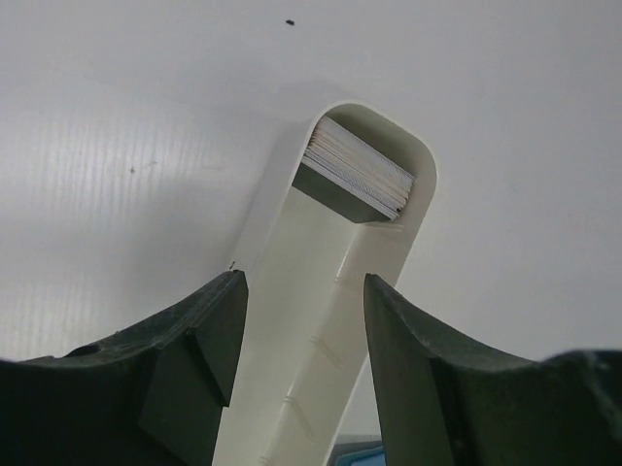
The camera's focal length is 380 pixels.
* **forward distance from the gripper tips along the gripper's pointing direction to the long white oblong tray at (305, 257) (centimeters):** 10.3
